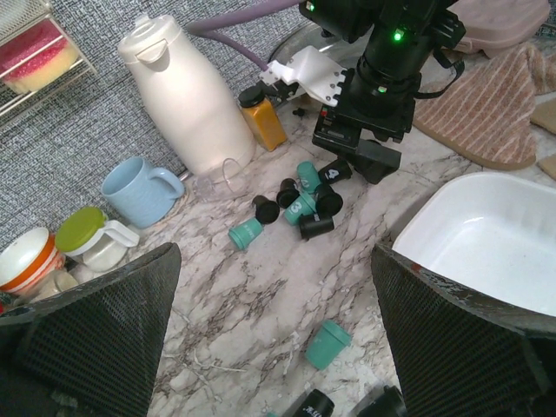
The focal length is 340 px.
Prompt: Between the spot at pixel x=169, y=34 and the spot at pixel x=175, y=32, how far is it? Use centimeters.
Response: 1.2 cm

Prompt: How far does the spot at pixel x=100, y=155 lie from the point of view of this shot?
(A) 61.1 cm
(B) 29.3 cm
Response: A

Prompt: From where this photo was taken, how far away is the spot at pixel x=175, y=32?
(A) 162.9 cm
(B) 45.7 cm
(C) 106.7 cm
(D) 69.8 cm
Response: B

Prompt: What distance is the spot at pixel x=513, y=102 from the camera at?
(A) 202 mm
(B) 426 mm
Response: B

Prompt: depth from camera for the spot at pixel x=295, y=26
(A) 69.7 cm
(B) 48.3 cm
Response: A

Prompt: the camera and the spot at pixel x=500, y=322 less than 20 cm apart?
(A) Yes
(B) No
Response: A

